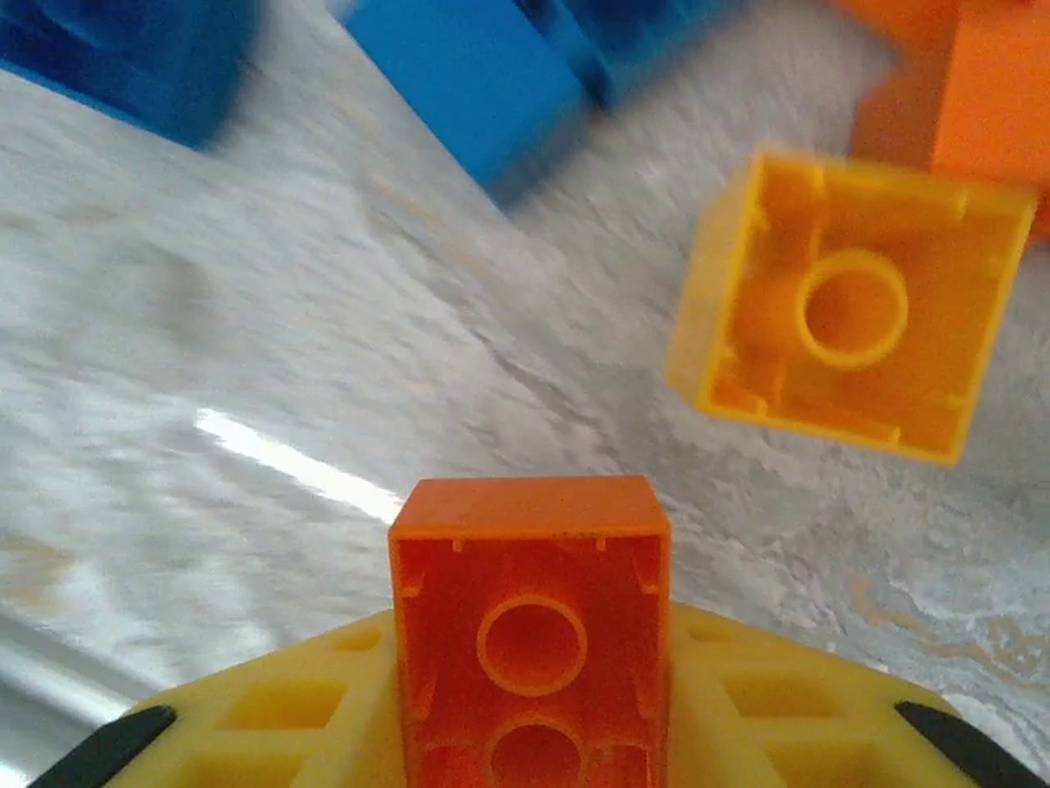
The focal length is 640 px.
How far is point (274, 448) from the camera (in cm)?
12.8
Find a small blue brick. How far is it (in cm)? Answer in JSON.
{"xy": [158, 64], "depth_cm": 9.9}
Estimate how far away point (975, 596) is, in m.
0.119
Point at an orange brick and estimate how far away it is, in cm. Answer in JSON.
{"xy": [534, 581], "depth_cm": 7.8}
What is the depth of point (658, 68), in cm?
10.6
